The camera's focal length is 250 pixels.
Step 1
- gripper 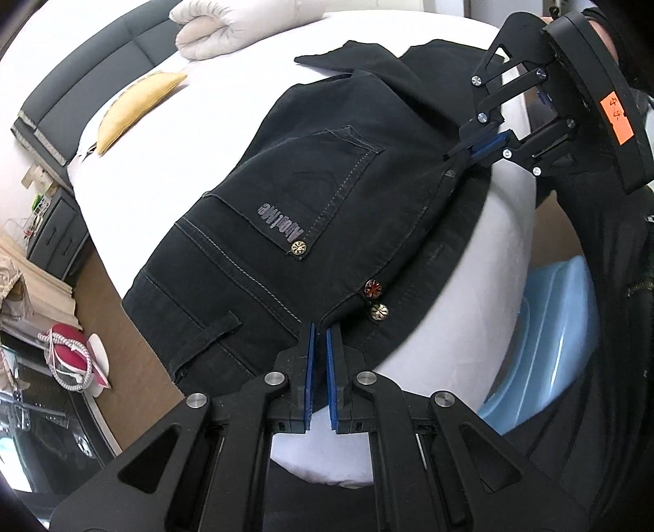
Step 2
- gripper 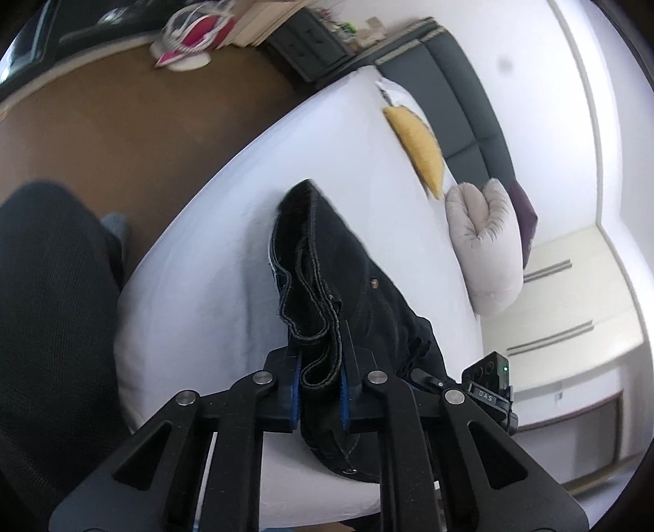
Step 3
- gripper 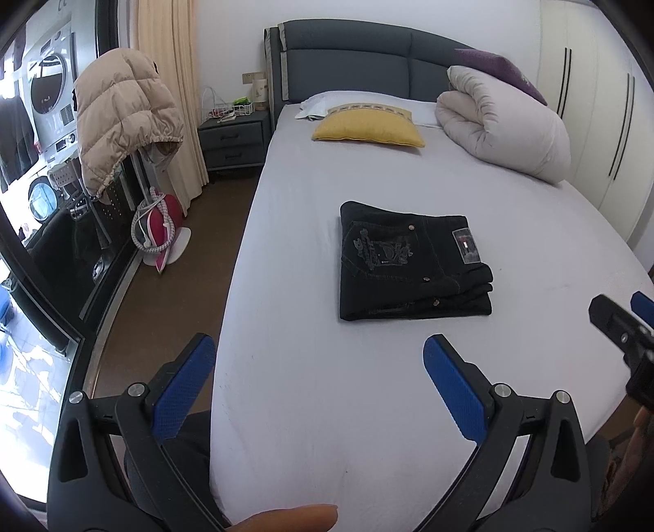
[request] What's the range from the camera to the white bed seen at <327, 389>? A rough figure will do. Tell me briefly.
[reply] 0.27 m.
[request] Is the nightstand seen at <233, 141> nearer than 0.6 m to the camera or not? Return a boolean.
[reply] False
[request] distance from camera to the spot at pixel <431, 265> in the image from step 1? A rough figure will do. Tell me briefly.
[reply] Roughly 0.17 m from the viewpoint.
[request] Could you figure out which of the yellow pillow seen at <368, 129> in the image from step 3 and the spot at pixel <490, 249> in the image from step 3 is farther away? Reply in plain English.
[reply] Looks like the yellow pillow seen at <368, 129> in the image from step 3.
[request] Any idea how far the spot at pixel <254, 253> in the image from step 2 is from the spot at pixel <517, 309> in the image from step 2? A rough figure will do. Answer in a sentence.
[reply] That's roughly 2.74 m.
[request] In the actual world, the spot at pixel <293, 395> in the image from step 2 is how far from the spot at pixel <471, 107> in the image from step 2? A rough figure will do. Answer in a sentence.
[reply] I get 1.89 m.
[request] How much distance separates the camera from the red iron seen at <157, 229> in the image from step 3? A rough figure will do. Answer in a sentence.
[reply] I'd say 0.98 m.
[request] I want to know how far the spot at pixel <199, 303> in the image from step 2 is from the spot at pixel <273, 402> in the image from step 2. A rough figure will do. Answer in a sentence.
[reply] They're about 0.12 m apart.
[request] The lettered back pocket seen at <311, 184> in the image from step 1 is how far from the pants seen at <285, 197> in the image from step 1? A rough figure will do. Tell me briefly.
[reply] Roughly 0.02 m in a straight line.
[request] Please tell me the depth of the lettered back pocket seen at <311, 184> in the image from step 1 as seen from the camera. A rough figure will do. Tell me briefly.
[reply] Maybe 0.19 m.
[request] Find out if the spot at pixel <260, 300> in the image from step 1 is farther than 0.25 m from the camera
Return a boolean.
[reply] False
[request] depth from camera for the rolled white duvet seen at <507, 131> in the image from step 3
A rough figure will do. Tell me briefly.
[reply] Approximately 0.65 m.
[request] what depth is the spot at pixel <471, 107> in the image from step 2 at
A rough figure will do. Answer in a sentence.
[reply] The spot at pixel <471, 107> in the image from step 2 sits about 1.20 m away.
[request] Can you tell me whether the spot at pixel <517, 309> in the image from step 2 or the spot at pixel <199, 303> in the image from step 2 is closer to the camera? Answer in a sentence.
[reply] I'd say the spot at pixel <199, 303> in the image from step 2.
